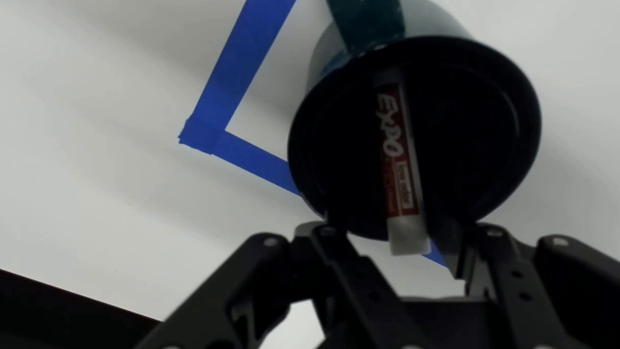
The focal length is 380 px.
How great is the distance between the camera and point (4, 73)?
0.797ft

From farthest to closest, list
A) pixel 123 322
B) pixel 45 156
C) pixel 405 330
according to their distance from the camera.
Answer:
pixel 123 322 > pixel 45 156 > pixel 405 330

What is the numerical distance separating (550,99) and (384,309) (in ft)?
0.720

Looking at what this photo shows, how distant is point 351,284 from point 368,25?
0.305 ft

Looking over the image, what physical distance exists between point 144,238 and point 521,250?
29.9 centimetres

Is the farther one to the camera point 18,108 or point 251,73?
point 18,108

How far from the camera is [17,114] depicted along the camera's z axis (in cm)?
26.1

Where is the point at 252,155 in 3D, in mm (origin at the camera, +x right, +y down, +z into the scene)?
(-42, -14, 272)

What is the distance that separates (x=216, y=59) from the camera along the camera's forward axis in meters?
0.230

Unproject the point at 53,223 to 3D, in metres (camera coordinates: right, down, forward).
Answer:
(-0.217, 0.042, 0.323)

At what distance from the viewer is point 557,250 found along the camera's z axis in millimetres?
113

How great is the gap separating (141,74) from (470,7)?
20.0cm

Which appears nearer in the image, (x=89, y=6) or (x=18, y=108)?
(x=89, y=6)

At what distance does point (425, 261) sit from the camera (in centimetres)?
33.9

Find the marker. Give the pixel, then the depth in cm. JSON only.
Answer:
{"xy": [400, 160], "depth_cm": 17.4}

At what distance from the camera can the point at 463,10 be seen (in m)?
0.207

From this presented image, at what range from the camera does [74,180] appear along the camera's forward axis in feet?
0.962

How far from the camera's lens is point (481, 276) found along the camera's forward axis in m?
0.105
